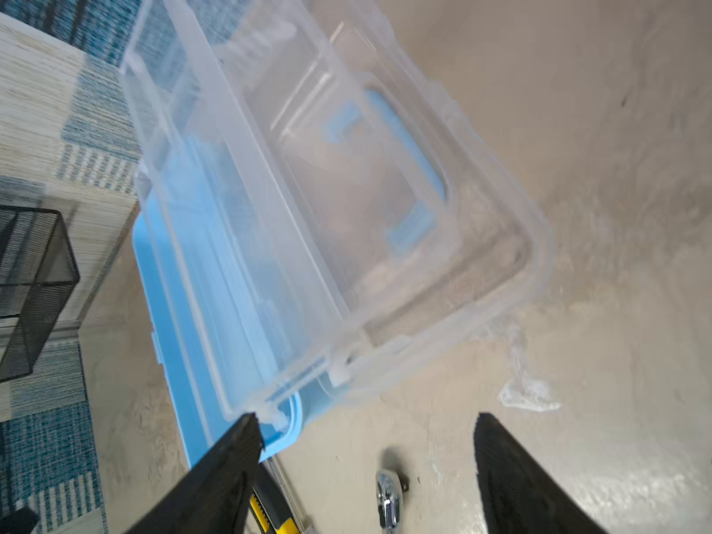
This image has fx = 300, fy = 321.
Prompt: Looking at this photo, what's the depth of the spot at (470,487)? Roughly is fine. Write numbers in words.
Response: twenty centimetres

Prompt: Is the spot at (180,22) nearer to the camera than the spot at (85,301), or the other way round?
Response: the spot at (180,22)

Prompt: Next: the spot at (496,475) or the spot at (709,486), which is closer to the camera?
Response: the spot at (496,475)

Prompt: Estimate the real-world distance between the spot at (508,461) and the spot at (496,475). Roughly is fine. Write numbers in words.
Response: one centimetre

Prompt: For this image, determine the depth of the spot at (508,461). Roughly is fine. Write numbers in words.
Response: seven centimetres

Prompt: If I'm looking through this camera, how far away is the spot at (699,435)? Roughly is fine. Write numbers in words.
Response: fourteen centimetres

